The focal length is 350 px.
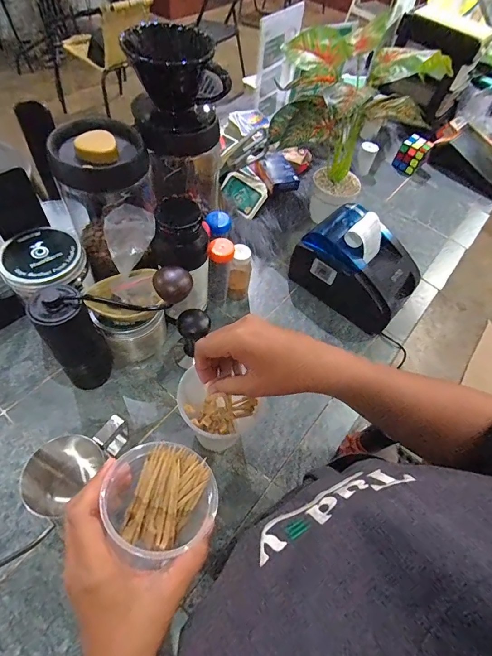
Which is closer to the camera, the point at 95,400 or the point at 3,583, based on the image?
the point at 3,583

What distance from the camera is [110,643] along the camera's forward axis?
228 mm

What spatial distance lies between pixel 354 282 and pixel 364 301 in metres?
0.033

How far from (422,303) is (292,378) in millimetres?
407

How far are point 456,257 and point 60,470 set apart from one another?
726 mm

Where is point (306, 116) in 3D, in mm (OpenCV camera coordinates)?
(92, -322, 532)

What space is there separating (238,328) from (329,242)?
0.265 m

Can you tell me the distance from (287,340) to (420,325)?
158.4 centimetres

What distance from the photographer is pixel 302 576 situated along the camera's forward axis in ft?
0.658

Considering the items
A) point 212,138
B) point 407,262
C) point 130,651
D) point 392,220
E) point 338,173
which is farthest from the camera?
point 392,220

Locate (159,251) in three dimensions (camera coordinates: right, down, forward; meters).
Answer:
(-0.100, -0.089, 0.404)

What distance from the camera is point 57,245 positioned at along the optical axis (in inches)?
16.16

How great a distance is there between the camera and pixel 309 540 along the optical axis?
220 millimetres

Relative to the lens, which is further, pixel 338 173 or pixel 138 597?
pixel 338 173

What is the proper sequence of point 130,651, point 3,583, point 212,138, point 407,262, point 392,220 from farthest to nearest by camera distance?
point 392,220 > point 407,262 > point 212,138 > point 3,583 > point 130,651

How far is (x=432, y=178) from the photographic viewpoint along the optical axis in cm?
80.5

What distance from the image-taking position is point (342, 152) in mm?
593

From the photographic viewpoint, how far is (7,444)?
1.334 feet

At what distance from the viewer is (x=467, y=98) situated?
86.0 centimetres

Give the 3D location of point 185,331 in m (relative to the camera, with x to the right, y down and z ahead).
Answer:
(-0.074, 0.005, 0.431)

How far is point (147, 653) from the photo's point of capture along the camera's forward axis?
9.32 inches

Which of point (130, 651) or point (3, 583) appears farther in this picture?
point (3, 583)

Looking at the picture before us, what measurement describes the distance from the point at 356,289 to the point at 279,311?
120mm
